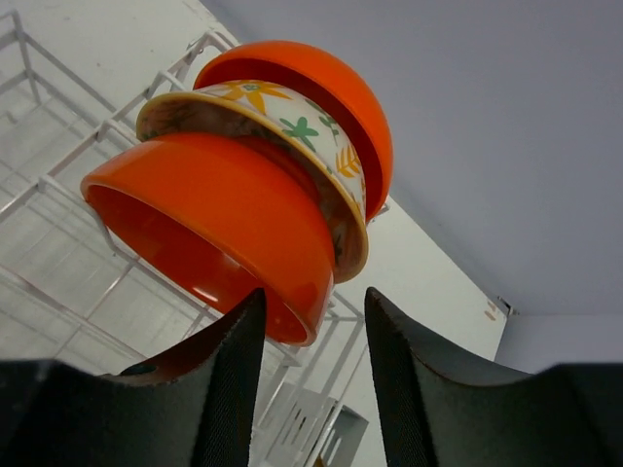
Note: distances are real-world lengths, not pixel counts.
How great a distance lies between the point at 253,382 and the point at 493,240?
1.932 ft

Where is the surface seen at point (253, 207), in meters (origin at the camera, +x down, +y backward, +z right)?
(-0.010, -0.122, -0.021)

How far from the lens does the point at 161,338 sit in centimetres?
40.1

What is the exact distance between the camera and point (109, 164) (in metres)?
0.127

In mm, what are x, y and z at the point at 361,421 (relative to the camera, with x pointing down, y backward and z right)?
(180, -377, 42)

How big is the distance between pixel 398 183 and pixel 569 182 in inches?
9.22

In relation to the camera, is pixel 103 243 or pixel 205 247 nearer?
pixel 205 247

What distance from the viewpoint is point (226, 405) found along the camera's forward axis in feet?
0.239

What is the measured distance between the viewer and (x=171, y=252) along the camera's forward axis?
0.193 meters

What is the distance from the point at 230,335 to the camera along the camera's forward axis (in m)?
0.094

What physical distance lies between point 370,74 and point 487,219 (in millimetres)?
278

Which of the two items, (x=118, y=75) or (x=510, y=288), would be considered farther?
(x=510, y=288)

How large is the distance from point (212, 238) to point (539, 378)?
9.3 centimetres

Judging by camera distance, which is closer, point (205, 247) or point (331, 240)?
point (331, 240)

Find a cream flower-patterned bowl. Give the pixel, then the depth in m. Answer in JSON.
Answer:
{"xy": [283, 127], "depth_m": 0.126}

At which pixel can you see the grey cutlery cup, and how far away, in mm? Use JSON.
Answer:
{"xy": [321, 428], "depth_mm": 331}

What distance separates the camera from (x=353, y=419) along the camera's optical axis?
0.384m

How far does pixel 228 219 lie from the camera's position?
11.6 cm

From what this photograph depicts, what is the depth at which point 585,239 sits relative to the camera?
0.516 metres
